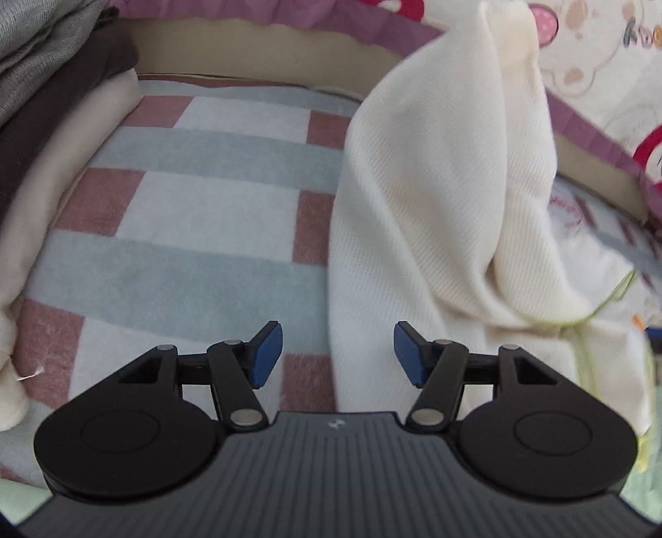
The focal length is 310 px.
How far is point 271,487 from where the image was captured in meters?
0.041

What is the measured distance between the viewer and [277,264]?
0.208 meters

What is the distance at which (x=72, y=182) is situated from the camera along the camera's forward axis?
18.6 cm

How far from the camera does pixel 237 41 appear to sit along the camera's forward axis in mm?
279

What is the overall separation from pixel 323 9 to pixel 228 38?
114 millimetres

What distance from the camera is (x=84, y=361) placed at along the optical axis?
0.444 feet

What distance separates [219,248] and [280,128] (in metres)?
0.150

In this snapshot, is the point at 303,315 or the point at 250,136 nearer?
the point at 303,315

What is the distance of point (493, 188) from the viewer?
0.471ft

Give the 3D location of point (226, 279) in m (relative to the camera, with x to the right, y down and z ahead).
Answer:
(-0.069, 0.014, 0.193)

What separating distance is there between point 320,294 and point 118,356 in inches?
5.40

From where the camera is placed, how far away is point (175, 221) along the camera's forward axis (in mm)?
205

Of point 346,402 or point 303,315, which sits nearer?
point 346,402

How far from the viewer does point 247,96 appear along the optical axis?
12.12 inches

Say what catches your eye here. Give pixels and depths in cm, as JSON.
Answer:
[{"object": "checked blanket", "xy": [198, 231], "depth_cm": 20.6}]

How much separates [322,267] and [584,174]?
0.520m

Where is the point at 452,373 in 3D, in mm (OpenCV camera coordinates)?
(33, 32, 78)

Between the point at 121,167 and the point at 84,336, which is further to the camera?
the point at 121,167
